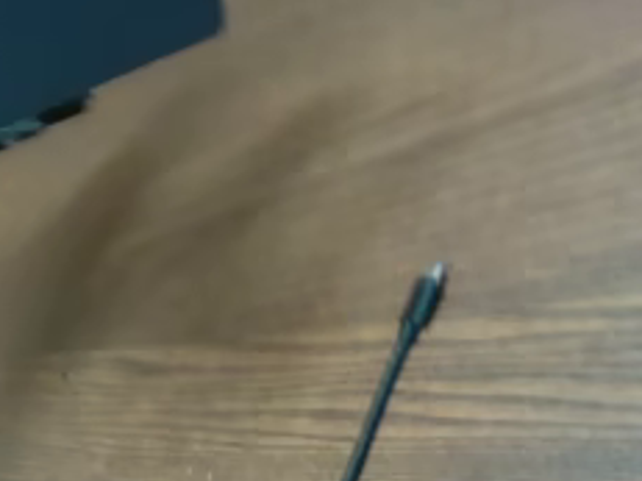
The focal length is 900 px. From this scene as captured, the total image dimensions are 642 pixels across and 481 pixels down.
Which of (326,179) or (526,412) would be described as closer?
(526,412)

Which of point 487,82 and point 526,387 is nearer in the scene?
point 526,387

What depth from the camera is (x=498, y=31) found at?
429mm

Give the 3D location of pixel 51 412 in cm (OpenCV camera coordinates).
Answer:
(-14.0, 8.9, 45.3)

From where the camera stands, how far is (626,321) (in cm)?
31.1

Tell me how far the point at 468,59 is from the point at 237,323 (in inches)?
6.36

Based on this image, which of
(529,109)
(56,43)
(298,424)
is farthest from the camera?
(529,109)

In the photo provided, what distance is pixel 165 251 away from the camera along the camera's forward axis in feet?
1.56

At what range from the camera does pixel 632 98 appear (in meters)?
0.36

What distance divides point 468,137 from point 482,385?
0.12 m

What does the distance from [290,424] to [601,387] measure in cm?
12.4

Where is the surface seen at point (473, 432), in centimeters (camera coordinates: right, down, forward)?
(5.3, 6.8, 31.8)

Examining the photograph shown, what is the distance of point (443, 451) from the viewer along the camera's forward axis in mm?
320

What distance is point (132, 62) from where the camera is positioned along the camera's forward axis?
0.944 ft

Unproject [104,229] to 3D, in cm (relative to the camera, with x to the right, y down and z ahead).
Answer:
(-12.7, -0.6, 52.1)

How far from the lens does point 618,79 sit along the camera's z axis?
37.3cm

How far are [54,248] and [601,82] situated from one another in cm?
32.5

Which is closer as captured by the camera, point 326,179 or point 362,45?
point 326,179

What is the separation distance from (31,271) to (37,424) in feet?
0.39

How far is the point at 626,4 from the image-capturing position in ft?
1.29

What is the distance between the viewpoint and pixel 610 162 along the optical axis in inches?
13.88

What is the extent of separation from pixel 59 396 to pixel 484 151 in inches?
9.67

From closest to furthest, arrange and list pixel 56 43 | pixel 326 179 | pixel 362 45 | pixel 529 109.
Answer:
pixel 56 43 < pixel 529 109 < pixel 326 179 < pixel 362 45
